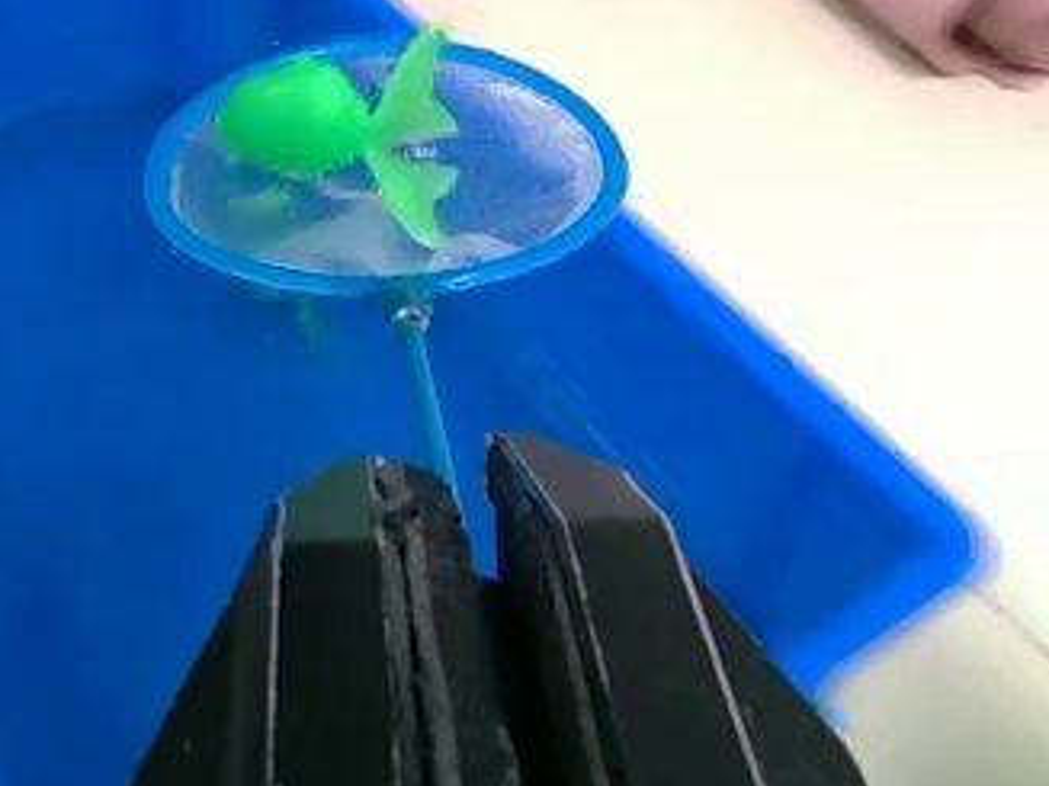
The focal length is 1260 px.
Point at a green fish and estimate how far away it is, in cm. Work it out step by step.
Pixel: (299, 123)
Endpoints: (251, 165), (448, 137)
Span in pixels = sqrt((448 - 251)^2 + (165 - 137)^2) = 199 px
Real span ≈ 3.2 cm
Depth = focal length * real span / span in pixels = 1260 * 3.2 / 199 = 20.3 cm
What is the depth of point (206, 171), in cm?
20.9
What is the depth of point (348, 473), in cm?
8.3
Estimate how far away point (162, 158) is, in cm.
21.4
